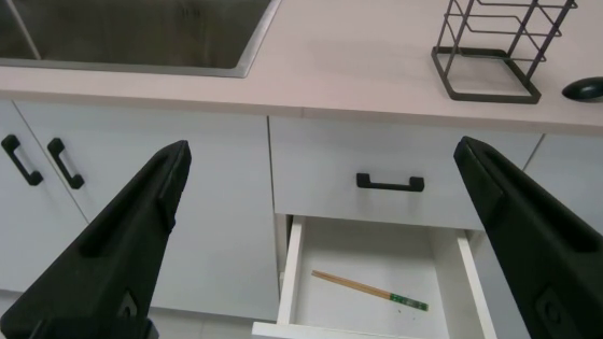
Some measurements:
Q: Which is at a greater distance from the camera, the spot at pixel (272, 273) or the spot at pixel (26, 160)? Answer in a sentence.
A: I'd go with the spot at pixel (272, 273).
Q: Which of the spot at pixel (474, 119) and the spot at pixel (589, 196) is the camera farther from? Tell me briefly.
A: Farther: the spot at pixel (589, 196)
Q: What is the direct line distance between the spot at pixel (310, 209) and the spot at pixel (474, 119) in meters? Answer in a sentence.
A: It's about 0.286m.
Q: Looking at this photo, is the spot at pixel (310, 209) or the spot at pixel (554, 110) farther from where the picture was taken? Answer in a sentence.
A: That's the spot at pixel (310, 209).
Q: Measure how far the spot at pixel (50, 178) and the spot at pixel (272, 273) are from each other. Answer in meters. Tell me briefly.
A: ~0.448m
